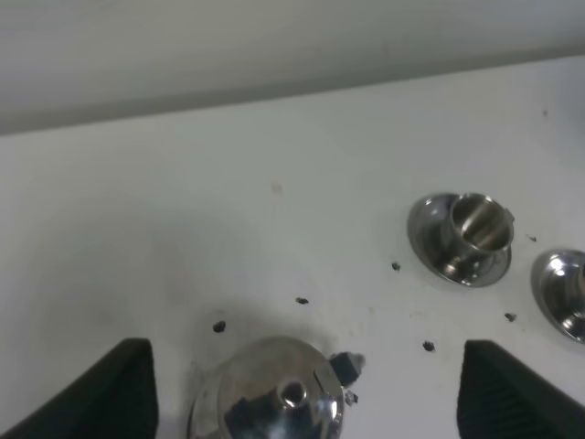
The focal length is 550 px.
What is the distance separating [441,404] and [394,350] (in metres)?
0.053

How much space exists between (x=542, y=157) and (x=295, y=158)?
26.6 centimetres

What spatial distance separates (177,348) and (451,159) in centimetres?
33.1

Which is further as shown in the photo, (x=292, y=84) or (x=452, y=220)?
(x=292, y=84)

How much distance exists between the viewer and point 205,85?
61.7 centimetres

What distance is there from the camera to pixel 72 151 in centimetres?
49.2

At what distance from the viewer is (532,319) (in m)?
0.491

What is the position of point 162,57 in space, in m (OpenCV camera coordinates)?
(-0.131, -0.163, 0.564)

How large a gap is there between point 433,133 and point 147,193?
299 millimetres

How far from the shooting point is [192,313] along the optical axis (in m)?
0.436

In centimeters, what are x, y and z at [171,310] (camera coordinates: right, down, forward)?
(-9.4, 7.2, 43.4)

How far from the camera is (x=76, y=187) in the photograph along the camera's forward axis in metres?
0.474

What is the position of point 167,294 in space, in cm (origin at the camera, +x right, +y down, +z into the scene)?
(-9.8, 6.1, 44.1)

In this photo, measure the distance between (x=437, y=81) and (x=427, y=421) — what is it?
1.218 ft

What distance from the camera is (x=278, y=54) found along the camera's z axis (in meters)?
0.619

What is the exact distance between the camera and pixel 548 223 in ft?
1.804

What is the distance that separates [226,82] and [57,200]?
243mm

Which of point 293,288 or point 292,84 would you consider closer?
point 293,288

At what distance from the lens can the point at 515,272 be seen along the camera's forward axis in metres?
0.514

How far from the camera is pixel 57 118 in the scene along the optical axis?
0.581 m

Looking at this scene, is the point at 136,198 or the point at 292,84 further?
the point at 292,84
